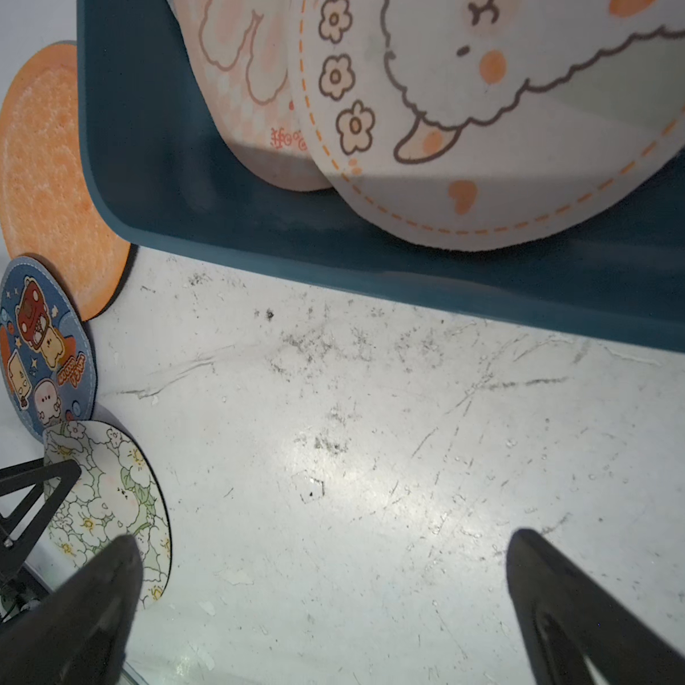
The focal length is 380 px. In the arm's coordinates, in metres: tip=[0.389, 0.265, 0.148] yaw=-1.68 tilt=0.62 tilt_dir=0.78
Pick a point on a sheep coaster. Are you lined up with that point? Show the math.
Sheep coaster: at (491, 148)
Going straight down, the gripper lands at: (440, 418)
Offset right in the picture ≈ 0.023 m
Offset up in the picture ≈ 0.119 m
Picture right, in the arm's axes = (cos(yaw), sin(yaw)) = (cos(-1.68), sin(-1.68)) = (-0.109, -0.994)
Picture up, in the arm's axes = (-sin(yaw), cos(yaw)) = (0.994, -0.109)
Move = offset right × picture right + offset up × picture up = 0.023 × (-0.109, -0.994) + 0.119 × (0.994, -0.109) = (0.116, -0.036) m
Target = tip + move = (0.389, 0.265) + (0.116, -0.036) = (0.505, 0.229) m
Distance to move = √(0.116² + (-0.036)²) = 0.121 m
Lined up (within 0.02 m)? 0.121 ≥ 0.02, so no
